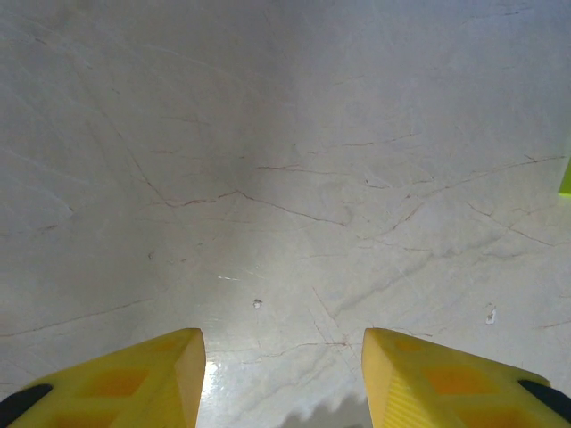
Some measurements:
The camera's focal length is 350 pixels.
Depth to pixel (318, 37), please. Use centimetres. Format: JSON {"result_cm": 17.5}
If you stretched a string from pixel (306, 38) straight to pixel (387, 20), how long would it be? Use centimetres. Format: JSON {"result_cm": 4.4}
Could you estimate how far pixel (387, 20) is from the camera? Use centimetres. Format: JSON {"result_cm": 17.8}
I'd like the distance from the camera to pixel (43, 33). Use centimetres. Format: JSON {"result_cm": 16.2}
